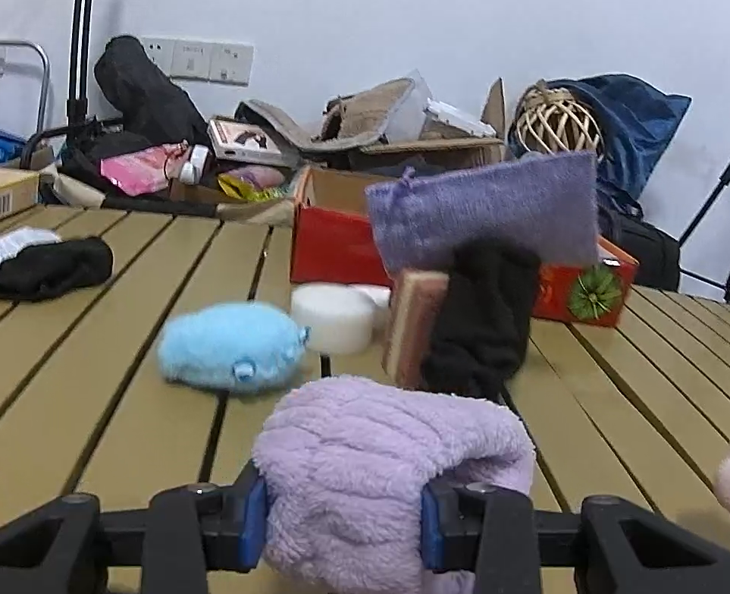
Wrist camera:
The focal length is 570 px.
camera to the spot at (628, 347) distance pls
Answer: It's roughly 500 millimeters from the lens.
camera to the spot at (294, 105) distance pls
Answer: It's roughly 1179 millimeters from the lens.
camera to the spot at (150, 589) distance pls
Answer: It's roughly 65 millimeters from the lens.
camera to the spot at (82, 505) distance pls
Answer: It's roughly 86 millimeters from the lens.
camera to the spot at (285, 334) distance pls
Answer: It's roughly 328 millimeters from the lens.
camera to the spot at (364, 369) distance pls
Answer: It's roughly 374 millimeters from the lens.
